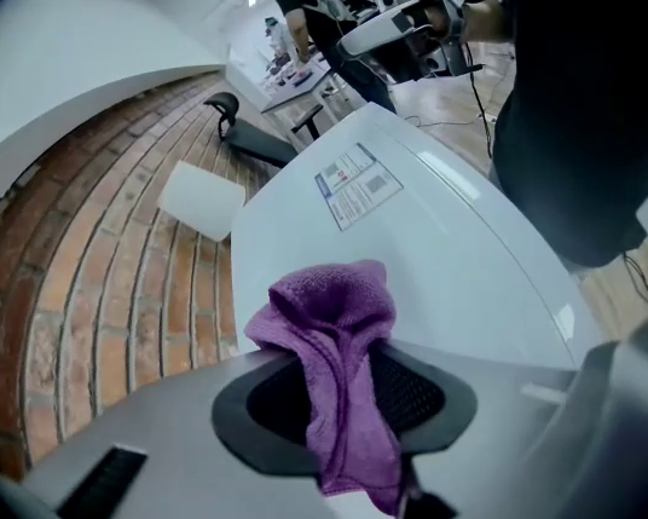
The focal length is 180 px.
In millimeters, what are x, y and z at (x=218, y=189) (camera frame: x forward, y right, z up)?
(382, -250, 161)

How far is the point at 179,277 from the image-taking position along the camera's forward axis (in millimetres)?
355

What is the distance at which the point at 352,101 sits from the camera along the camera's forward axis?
6.881 feet

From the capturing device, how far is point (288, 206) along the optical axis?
8.65 inches

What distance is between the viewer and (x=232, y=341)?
1.253 feet

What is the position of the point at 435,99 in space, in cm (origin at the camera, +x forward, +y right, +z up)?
(136.4, 119.6, 173.3)

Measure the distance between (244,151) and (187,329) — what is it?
0.755 metres

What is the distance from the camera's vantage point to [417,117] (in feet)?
4.608

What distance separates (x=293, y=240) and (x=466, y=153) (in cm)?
160.5

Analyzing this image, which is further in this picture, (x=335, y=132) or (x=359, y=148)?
(x=335, y=132)

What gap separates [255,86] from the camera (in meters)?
1.736

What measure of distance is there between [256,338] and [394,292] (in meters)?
0.093

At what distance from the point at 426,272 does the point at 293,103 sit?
6.112 ft

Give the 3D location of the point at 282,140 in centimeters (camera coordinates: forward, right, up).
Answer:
(111.9, -30.1, 81.9)

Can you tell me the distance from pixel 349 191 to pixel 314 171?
0.231ft

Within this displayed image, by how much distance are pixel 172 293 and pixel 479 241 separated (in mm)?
485

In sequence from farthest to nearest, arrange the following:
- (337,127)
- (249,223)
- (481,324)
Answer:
(249,223) → (337,127) → (481,324)

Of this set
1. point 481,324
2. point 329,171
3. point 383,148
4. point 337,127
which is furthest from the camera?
point 337,127

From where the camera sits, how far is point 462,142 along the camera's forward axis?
107.7 centimetres

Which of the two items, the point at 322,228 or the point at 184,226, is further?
the point at 184,226

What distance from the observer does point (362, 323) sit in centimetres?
9.6

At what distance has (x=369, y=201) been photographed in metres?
0.154

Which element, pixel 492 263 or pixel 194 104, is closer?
pixel 492 263
